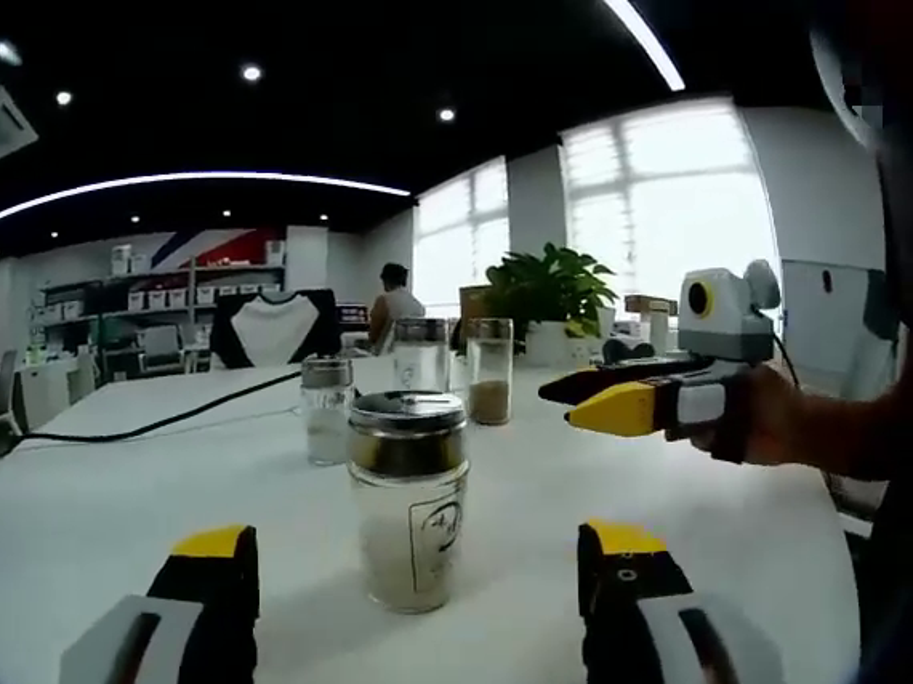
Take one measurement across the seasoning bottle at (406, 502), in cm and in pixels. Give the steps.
Real span: about 3.9 cm
Edge pixels: (354, 502), (463, 502)
Apparent span = 463 - 354 = 109 px
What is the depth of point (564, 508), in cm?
19.9
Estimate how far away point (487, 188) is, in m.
3.109
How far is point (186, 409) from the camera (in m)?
0.433
